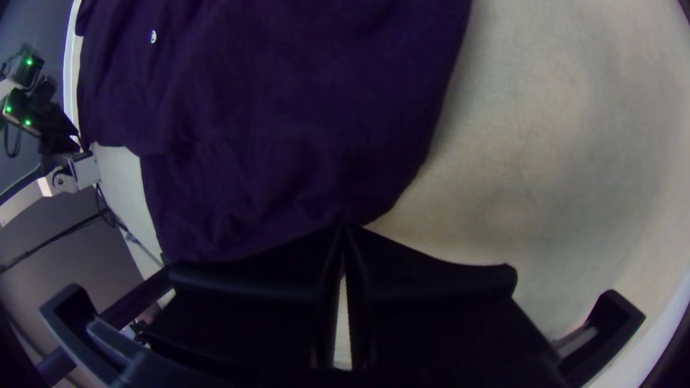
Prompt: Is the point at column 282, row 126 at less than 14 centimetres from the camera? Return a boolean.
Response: True

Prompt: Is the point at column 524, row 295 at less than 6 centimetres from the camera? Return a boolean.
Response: False

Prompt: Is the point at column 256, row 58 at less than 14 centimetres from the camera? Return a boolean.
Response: True

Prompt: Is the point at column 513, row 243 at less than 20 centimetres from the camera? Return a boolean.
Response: True

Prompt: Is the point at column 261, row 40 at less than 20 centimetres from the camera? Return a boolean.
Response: True

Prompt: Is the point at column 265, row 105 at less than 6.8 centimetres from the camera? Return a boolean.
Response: False

